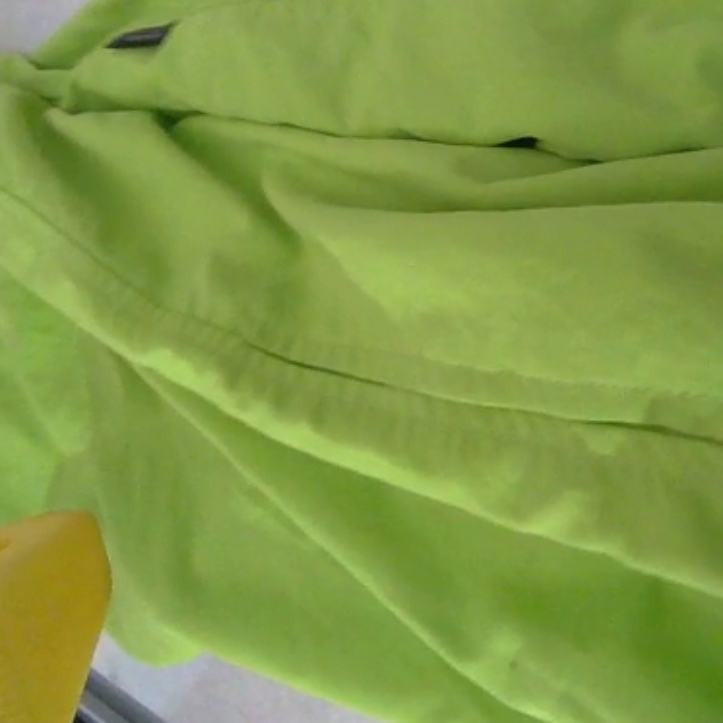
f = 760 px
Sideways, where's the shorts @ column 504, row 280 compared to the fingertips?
right by 1.3 cm
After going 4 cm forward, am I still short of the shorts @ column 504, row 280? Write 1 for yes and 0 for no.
1
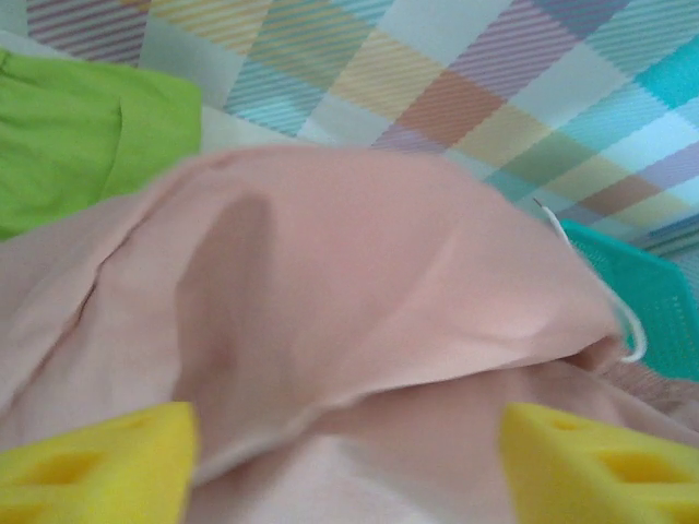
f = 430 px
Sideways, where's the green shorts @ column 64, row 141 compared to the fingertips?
left by 20.5 cm
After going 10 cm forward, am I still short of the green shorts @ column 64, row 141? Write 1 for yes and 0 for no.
1
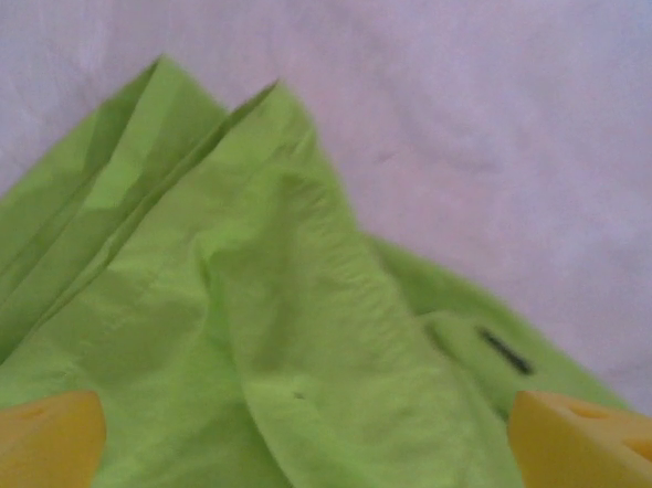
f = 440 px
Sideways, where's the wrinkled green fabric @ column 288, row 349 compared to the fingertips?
left by 0.6 cm
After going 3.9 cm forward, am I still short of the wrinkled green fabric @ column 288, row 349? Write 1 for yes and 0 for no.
1
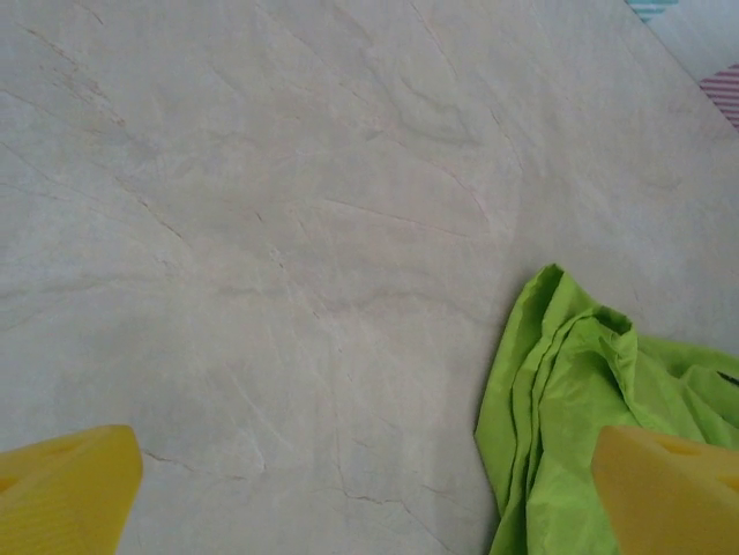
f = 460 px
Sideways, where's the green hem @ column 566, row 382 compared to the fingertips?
right by 13.5 cm
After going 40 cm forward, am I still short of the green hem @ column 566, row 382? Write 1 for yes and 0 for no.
0
